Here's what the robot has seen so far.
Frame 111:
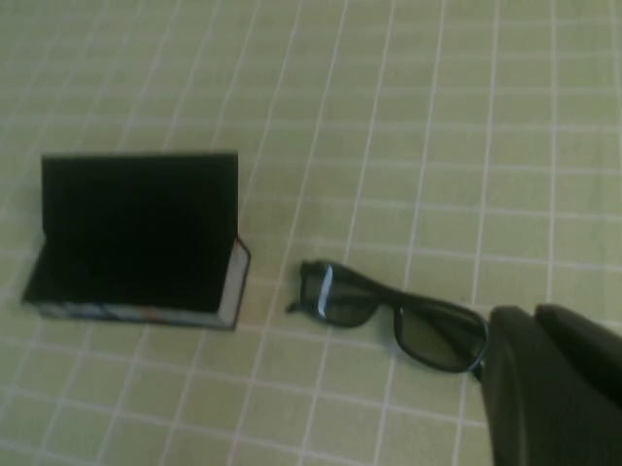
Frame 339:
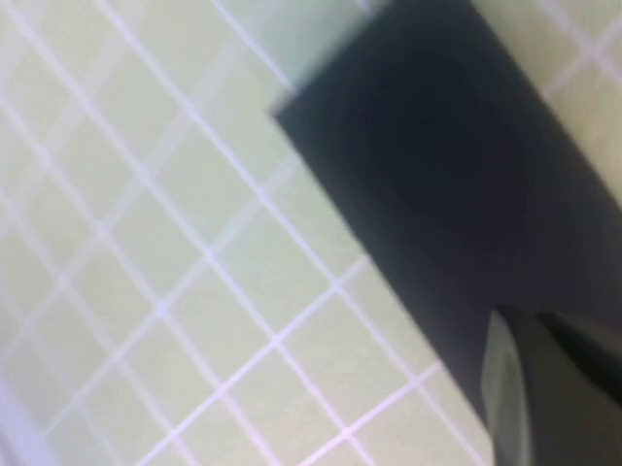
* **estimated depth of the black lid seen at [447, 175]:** 19.3 centimeters
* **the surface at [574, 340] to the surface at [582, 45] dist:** 14.1 centimeters
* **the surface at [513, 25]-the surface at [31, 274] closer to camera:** the surface at [513, 25]
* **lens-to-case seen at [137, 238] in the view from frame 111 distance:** 45.5 centimeters
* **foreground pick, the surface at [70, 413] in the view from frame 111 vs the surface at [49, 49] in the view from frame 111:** the surface at [70, 413] in the view from frame 111
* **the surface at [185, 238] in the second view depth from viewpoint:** 28.5 centimeters
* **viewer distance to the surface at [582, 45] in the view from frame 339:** 20.1 centimeters
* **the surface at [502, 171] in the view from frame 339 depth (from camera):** 19.2 centimeters
